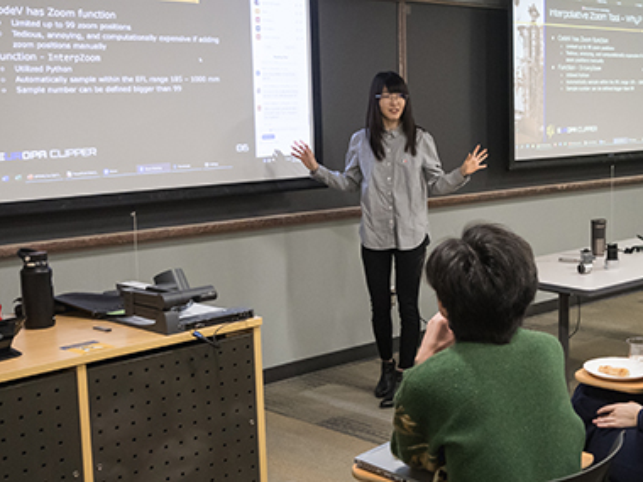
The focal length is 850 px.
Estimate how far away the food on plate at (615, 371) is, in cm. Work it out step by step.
Opposite edges: (598, 368), (629, 373)
Physical size across the view ≈ 8.9 cm
Size in the image = √((629 − 598)² + (373 − 368)²) = 31 px
Depth = focal length × physical size / size in the image = 850 × 8.9 / 31 = 244.0 cm
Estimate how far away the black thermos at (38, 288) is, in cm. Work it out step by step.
Opposite edges: (32, 248), (39, 329)
Physical size across the view ≈ 24.0 cm
Size in the image = √((39 − 32)² + (329 − 248)²) = 81 px
Depth = focal length × physical size / size in the image = 850 × 24.0 / 81 = 251.9 cm
